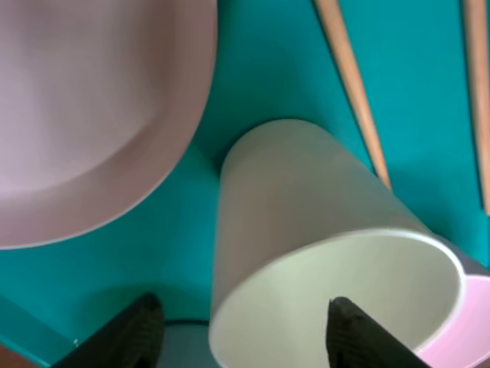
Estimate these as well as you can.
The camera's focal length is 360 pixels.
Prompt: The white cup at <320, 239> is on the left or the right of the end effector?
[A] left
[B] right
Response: [B] right

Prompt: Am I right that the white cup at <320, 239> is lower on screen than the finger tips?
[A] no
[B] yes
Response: [A] no

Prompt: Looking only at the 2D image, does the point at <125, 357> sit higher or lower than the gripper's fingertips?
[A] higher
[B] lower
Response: [B] lower

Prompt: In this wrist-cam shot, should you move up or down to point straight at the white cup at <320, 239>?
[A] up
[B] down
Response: [A] up

